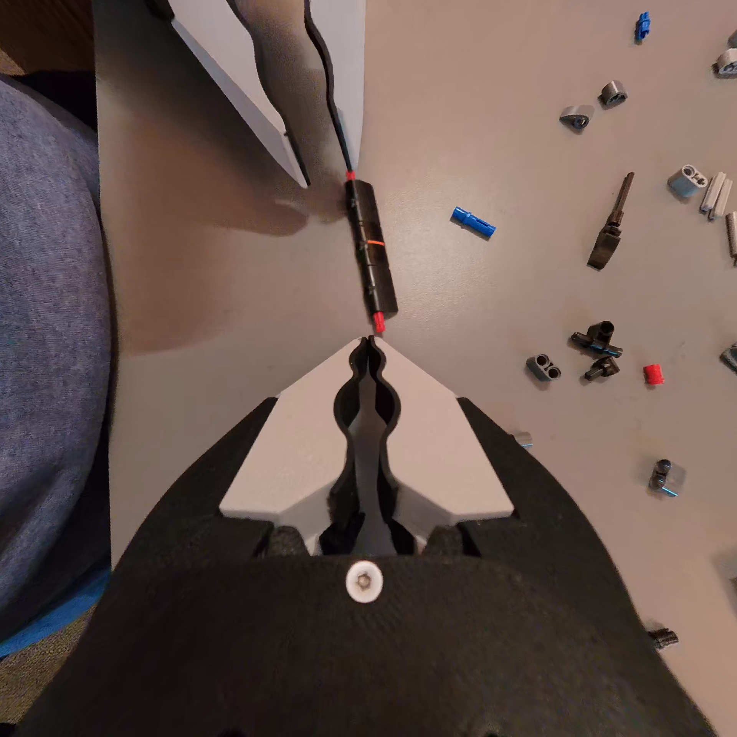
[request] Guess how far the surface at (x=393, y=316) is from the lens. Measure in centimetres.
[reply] 15.9 cm
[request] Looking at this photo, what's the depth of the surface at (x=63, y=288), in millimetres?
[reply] 130 mm
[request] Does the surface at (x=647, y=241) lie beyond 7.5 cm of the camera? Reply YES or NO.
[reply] YES
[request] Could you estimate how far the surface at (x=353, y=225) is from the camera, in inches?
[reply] 6.5 in
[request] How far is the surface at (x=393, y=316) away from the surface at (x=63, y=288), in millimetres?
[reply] 144 mm
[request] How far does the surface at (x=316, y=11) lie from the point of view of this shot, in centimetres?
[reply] 10.8 cm
